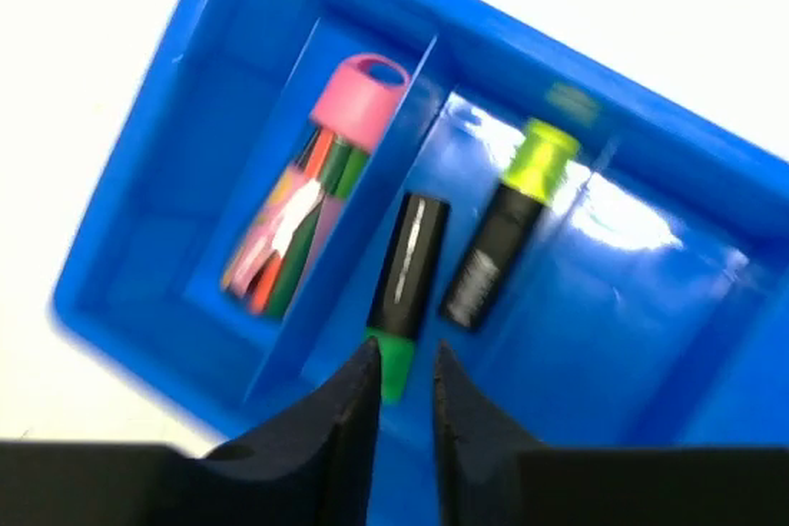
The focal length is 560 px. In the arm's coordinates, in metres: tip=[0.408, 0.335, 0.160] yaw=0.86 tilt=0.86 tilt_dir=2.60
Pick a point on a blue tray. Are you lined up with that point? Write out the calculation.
Blue tray: at (244, 23)
Where the gripper would land, going straight down: (467, 313)
Offset right in the picture ≈ -0.092 m
Offset up in the picture ≈ 0.127 m
Picture right, in the arm's axes = (cos(yaw), sin(yaw)) = (cos(0.86), sin(0.86)) = (0.652, 0.758)
Picture up, in the arm's axes = (-sin(yaw), cos(yaw)) = (-0.758, 0.652)
Move = offset right × picture right + offset up × picture up = -0.092 × (0.652, 0.758) + 0.127 × (-0.758, 0.652) = (-0.156, 0.013) m
Target = tip + move = (0.408, 0.335) + (-0.156, 0.013) = (0.252, 0.348) m
Length of the move = √((-0.156)² + 0.013²) = 0.157 m
Lined up (within 0.02 m)? 0.157 ≥ 0.02, so no
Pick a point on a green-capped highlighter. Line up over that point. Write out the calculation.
Green-capped highlighter: at (405, 274)
Where the gripper would land, going straight down: (467, 313)
Offset right in the picture ≈ -0.030 m
Offset up in the picture ≈ 0.019 m
Picture right, in the arm's axes = (cos(yaw), sin(yaw)) = (cos(0.86), sin(0.86)) = (0.652, 0.758)
Picture up, in the arm's axes = (-sin(yaw), cos(yaw)) = (-0.758, 0.652)
Move = offset right × picture right + offset up × picture up = -0.030 × (0.652, 0.758) + 0.019 × (-0.758, 0.652) = (-0.034, -0.010) m
Target = tip + move = (0.408, 0.335) + (-0.034, -0.010) = (0.374, 0.325) m
Length of the move = √((-0.034)² + (-0.010)²) = 0.035 m
Lined up before the move (within 0.02 m)? 0.035 ≥ 0.02, so no
